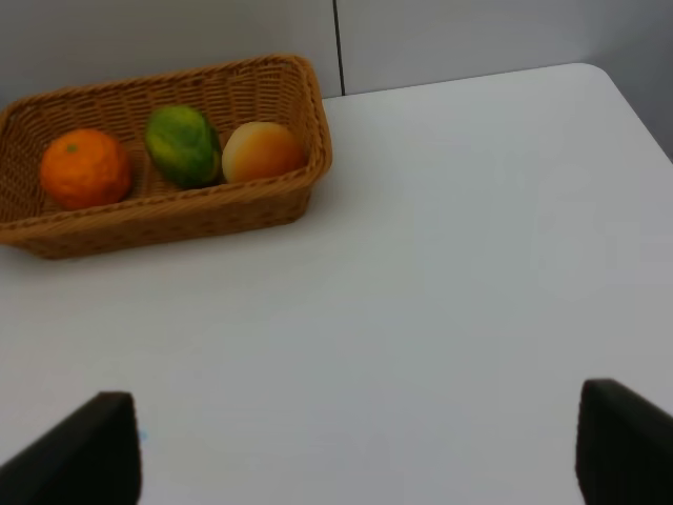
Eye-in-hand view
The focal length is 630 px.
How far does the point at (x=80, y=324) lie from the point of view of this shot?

Roughly 508 mm

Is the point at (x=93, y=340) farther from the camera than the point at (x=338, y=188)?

Nope

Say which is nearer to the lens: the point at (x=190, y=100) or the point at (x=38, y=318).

The point at (x=38, y=318)

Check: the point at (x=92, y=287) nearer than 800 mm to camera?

Yep

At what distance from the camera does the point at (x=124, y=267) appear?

Roughly 547 mm

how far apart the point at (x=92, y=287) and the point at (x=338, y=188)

Roughly 231 mm

